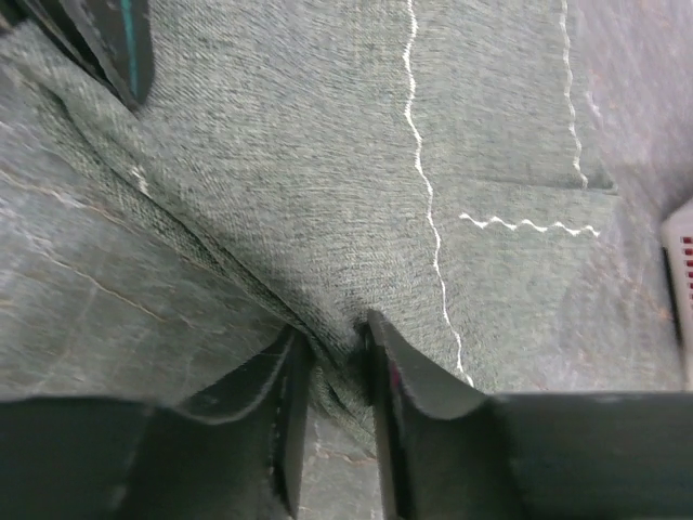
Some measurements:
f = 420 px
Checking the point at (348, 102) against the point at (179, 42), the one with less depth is the point at (179, 42).
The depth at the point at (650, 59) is 14.9 inches.
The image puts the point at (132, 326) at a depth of 4.8 inches.
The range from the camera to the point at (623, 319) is 12.7 inches.
